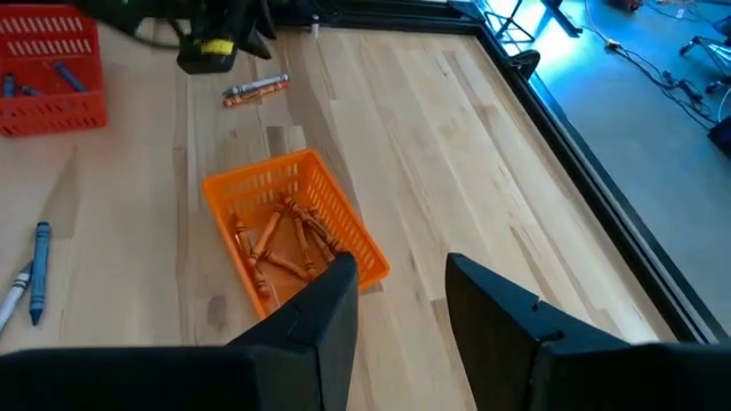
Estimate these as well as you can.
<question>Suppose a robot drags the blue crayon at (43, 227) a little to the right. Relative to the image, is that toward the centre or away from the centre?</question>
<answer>Toward the centre.</answer>
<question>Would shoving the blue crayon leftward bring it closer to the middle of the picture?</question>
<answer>No.</answer>
